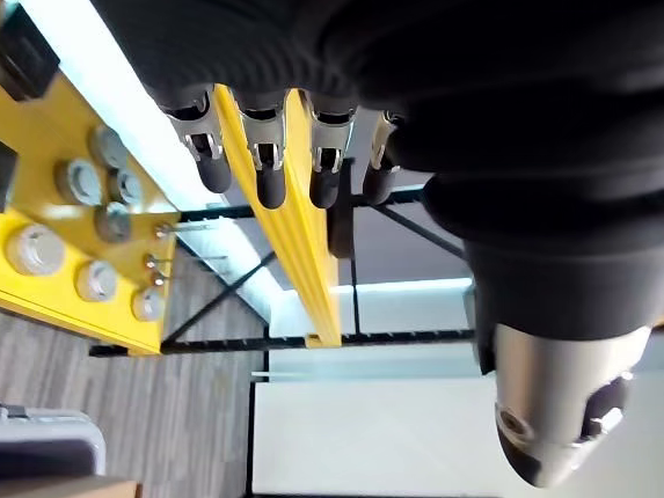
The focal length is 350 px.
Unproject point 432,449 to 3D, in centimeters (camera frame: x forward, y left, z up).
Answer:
(207.4, -59.9, -120.0)

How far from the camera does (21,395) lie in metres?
0.854

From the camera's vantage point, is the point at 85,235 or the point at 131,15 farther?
the point at 85,235

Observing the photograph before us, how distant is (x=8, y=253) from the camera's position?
61.4cm

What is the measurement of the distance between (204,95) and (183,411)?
1.765m

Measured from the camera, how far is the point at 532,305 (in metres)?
0.073

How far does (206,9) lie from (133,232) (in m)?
0.997

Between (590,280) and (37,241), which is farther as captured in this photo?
(37,241)

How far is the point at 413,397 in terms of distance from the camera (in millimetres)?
2190

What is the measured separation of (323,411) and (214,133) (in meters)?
2.360

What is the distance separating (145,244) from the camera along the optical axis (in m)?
0.969

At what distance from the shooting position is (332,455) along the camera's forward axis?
2140 mm

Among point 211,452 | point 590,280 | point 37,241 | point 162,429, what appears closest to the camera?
point 590,280

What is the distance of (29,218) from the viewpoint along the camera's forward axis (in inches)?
25.84

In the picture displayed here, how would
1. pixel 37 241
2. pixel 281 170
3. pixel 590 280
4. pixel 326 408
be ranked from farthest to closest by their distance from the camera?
pixel 326 408
pixel 37 241
pixel 281 170
pixel 590 280

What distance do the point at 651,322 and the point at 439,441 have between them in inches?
93.89

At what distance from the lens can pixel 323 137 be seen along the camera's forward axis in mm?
139

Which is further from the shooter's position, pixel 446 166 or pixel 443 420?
pixel 443 420

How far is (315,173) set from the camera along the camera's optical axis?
172 mm

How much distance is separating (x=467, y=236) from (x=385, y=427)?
7.815 ft

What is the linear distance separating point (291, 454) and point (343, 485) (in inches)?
14.20

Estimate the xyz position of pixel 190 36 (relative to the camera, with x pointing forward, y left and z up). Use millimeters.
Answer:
(70, 28, 42)

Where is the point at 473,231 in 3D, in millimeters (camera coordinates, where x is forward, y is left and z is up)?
(66, -27, 3)
